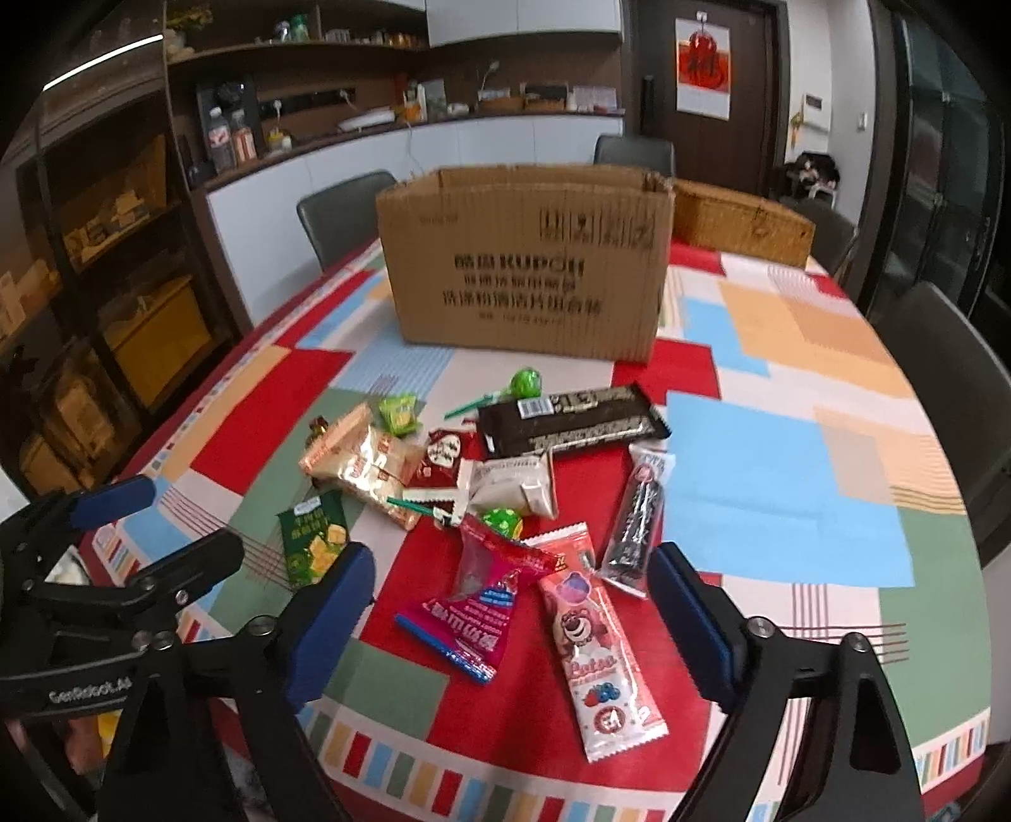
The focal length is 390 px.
If this were one lens of a stereo pair, which would show the larger disparity between left and right images: the pink bear bar near column 594, row 658 or the green lollipop?
Answer: The pink bear bar
Would the dark chocolate bar near column 569, row 421 need a longer hook than the pink bear bar near column 594, row 658 to pull it in to the camera?
Answer: Yes
